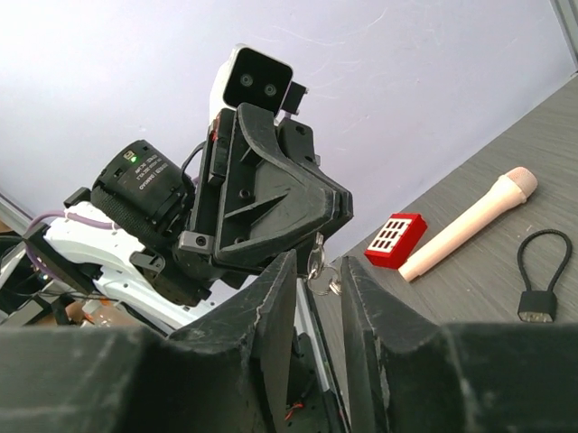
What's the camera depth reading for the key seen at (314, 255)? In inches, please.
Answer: 7.7 in
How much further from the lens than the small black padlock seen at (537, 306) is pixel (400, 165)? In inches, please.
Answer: 15.6 in
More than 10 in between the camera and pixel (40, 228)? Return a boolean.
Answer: true
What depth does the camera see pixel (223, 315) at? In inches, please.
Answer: 3.5 in
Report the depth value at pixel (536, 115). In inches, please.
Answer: 26.1 in
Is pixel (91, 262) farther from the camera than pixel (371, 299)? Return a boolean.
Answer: true
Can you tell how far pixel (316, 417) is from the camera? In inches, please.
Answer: 19.8 in
